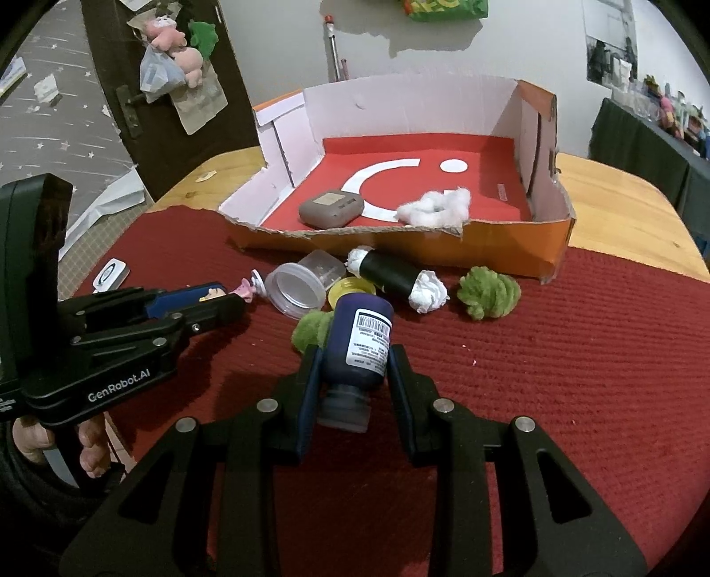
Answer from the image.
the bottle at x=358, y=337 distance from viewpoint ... 0.11m
